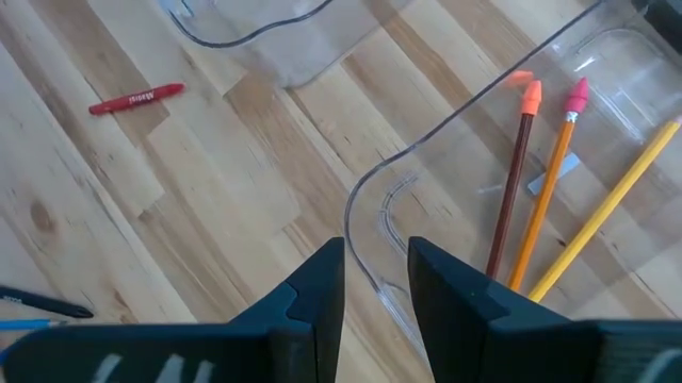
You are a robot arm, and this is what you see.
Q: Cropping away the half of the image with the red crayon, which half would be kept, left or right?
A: right
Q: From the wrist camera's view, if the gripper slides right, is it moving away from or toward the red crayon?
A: away from
